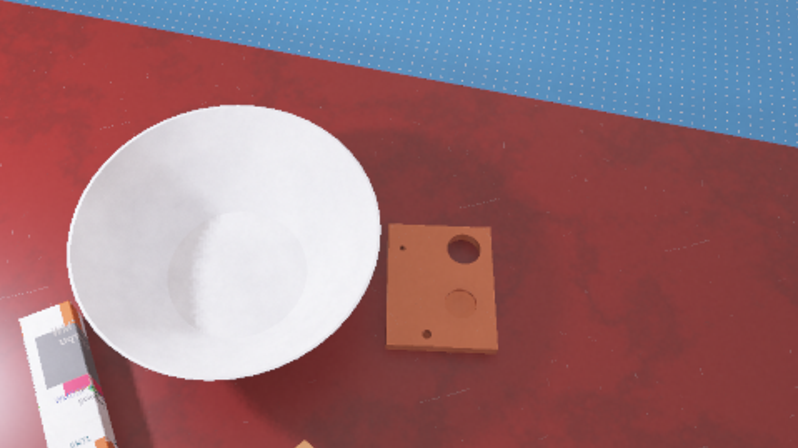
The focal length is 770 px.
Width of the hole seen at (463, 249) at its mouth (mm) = 28
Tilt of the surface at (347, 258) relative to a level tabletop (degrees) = 53
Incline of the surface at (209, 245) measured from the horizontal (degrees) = 0
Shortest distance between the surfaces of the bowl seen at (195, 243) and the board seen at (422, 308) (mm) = 46
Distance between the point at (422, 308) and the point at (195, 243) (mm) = 195
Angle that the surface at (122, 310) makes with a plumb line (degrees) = 37
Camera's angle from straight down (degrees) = 30
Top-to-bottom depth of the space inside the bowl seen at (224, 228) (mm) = 73
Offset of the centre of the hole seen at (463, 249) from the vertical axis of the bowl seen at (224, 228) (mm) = 186
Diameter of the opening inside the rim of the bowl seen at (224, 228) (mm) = 225
